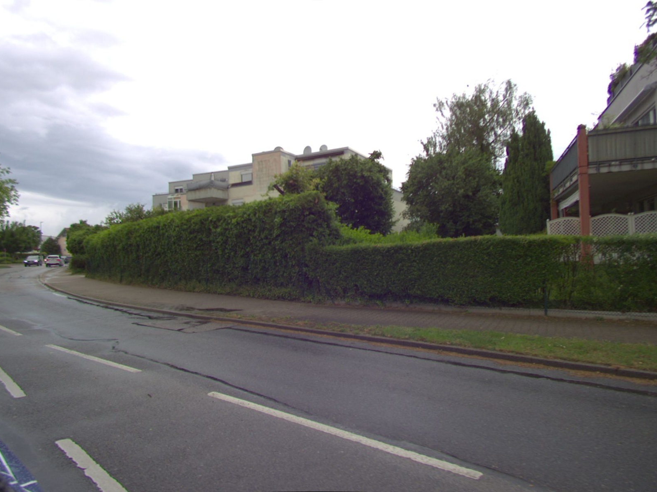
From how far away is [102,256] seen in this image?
24667 mm

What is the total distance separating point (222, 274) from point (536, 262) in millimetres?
10630

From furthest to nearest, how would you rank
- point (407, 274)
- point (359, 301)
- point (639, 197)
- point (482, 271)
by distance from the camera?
point (639, 197) > point (359, 301) > point (407, 274) > point (482, 271)

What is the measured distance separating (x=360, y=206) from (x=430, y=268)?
12780 mm

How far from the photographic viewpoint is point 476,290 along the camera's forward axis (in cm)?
955

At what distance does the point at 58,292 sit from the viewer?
62.0 ft

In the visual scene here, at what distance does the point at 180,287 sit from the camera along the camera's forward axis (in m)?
16.5

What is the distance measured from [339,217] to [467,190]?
16311 millimetres

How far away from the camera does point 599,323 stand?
26.2 ft

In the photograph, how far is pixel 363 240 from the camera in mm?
12491

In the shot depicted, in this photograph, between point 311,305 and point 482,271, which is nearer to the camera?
point 482,271

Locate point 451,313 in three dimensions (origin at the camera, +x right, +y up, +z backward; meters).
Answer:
(2.83, -1.51, -9.49)

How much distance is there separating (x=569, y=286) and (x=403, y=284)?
13.9ft

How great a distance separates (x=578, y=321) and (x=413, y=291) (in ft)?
12.8

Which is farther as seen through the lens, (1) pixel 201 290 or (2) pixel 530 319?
(1) pixel 201 290

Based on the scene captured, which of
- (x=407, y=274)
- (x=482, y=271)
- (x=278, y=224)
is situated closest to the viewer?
(x=482, y=271)

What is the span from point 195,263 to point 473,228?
1792 centimetres

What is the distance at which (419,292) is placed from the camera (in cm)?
1047

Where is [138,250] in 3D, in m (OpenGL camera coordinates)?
(-9.29, -0.22, -19.79)

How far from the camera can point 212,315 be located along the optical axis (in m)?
15.2

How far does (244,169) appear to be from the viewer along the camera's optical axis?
1412 inches

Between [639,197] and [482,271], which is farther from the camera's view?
[639,197]

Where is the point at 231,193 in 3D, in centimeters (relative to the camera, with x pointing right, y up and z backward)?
(-797, 421, -3356)
